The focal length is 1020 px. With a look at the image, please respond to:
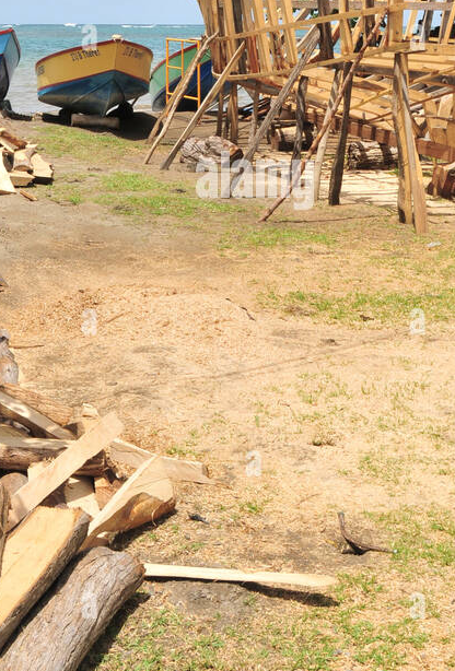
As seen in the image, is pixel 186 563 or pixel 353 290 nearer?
pixel 186 563

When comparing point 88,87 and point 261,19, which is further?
point 88,87

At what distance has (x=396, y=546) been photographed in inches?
228

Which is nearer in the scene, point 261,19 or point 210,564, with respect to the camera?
point 210,564

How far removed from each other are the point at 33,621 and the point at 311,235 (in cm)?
961

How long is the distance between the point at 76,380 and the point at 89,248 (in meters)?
4.53

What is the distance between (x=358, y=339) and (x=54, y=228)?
543 cm

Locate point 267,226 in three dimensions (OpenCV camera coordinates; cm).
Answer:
(57, -155, 1442)

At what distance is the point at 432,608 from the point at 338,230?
940cm

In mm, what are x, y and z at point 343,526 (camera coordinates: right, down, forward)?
(652, 1054, 5833)

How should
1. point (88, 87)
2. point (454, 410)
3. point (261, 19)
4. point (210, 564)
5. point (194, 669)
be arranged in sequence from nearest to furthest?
point (194, 669), point (210, 564), point (454, 410), point (261, 19), point (88, 87)

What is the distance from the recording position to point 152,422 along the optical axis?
745 cm

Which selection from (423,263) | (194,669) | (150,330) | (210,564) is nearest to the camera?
(194,669)

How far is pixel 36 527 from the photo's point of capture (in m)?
5.44

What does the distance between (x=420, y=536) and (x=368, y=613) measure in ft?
2.78

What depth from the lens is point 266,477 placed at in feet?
21.9

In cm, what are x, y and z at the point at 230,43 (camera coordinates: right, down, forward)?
(5, -562, 1924)

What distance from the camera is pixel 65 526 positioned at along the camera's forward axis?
5.36 meters

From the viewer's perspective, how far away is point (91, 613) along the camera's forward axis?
4.84m

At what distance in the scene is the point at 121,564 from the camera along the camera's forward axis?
5176mm

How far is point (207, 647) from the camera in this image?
4.93 metres

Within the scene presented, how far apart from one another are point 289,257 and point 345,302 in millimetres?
2114

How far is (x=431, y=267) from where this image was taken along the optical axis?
12.1 meters
